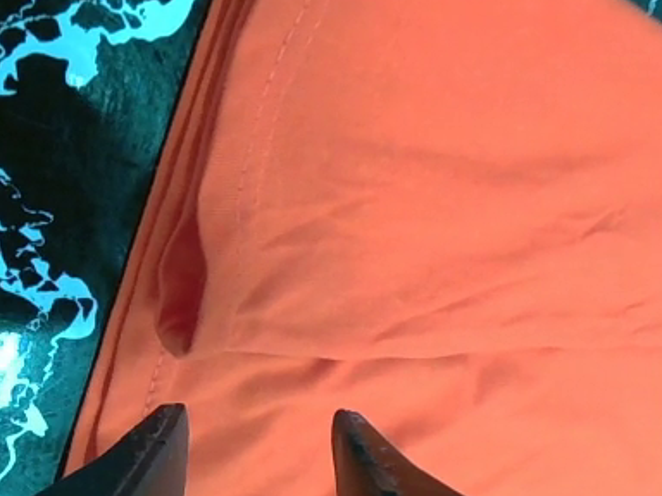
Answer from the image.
To line the gripper up with the orange cloth at 466,207, it needs to move 5.7 centimetres to the right.
The axial distance from the jaws to the orange cloth at 466,207 is 6.9 centimetres.
